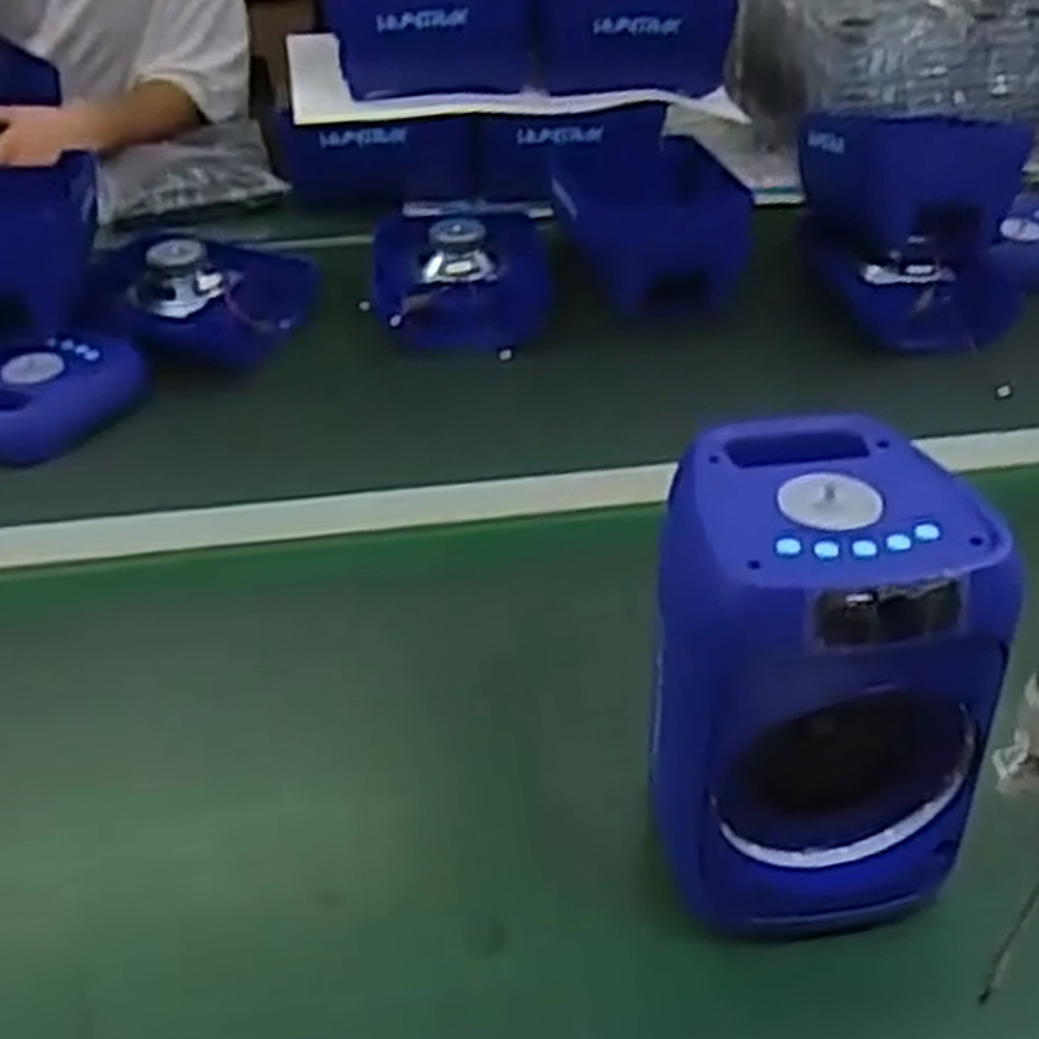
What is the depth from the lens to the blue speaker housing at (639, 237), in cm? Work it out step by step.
Edge pixels: (554, 210), (753, 210)
Physical size across the line of sight ≈ 21.9 cm
Apparent size = 753 - 554 = 199 px
Focal length ≈ 1220 px
Distance = focal length · physical size / apparent size = 1220 · 21.9 / 199 = 134.3 cm
